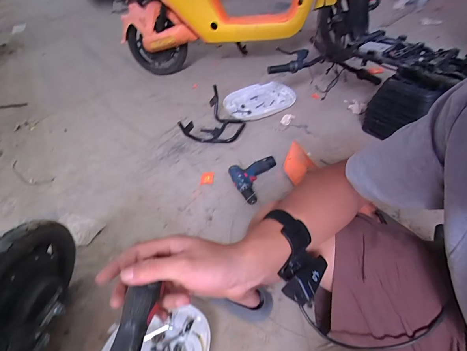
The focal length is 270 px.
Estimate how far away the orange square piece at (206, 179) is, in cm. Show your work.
Opposite edges: (200, 178), (213, 178)
Physical size: about 5.3 cm
Size in pixels = 213 - 200 = 13 px
Distance = focal length * physical size / size in pixels = 270 * 5.3 / 13 = 110.1 cm
